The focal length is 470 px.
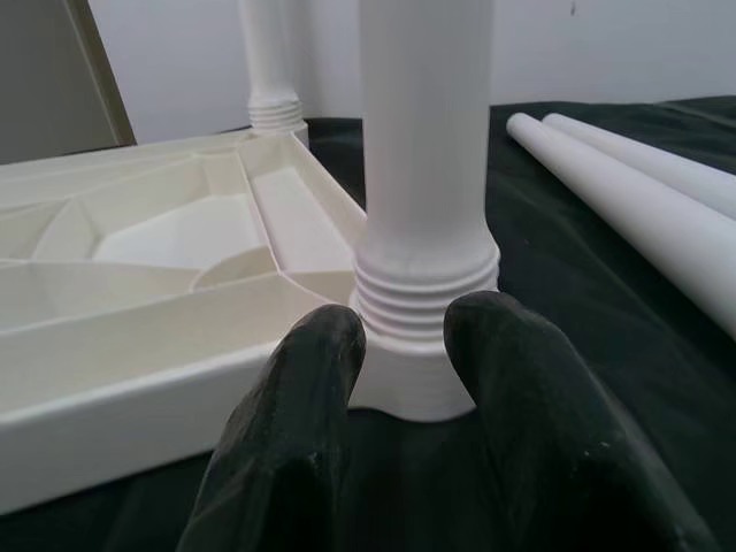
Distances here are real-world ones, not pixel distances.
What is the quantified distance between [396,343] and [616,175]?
8.71 inches

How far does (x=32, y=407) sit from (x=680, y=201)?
29.4cm

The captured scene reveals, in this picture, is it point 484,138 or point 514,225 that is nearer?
point 484,138

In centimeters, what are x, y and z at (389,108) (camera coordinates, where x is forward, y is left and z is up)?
(12.1, -0.6, 4.2)

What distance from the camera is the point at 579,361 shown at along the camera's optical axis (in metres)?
0.067

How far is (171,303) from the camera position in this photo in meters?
0.139

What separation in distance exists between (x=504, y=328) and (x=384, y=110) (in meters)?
0.071

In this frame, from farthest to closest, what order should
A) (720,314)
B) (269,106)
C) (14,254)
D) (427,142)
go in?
1. (269,106)
2. (14,254)
3. (720,314)
4. (427,142)

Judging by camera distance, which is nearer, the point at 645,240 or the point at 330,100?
the point at 645,240

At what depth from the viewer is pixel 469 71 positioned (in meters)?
0.114

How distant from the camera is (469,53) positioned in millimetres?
112

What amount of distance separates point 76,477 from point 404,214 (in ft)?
0.431

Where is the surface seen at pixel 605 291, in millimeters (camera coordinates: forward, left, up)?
(225, -116, -10)

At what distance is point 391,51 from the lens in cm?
11.4

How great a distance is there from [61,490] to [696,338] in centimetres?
24.0

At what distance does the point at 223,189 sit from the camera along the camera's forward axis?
1.219ft

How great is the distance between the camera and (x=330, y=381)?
69 millimetres

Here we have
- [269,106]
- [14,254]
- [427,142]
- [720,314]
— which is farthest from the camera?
[269,106]

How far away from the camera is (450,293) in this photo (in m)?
0.135

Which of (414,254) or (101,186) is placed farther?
(101,186)

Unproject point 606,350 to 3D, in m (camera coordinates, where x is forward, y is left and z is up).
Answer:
(0.185, -0.096, -0.032)

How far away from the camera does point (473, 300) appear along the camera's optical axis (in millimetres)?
95

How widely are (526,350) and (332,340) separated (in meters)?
0.031
